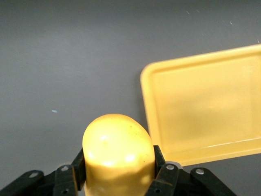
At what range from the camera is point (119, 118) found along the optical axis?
0.475 ft

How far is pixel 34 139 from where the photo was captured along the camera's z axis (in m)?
0.41

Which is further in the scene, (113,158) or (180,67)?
(180,67)

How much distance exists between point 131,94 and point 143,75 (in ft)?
0.20

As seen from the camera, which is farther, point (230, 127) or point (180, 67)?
point (230, 127)

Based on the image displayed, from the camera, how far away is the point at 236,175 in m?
0.43

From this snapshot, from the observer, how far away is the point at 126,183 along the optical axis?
4.66 inches

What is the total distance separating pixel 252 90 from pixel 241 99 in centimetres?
3.4

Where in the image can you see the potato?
[118, 152]

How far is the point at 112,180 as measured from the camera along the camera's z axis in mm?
118

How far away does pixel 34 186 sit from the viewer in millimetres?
101

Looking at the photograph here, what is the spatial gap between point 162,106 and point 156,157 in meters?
0.27

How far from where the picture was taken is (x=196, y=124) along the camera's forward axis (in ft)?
1.32

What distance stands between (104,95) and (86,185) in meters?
0.27

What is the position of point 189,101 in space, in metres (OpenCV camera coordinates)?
(0.144, 0.005, 0.393)

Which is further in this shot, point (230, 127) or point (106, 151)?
point (230, 127)

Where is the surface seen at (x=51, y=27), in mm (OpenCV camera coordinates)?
(-185, -168, 362)

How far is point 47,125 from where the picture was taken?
1.315 feet
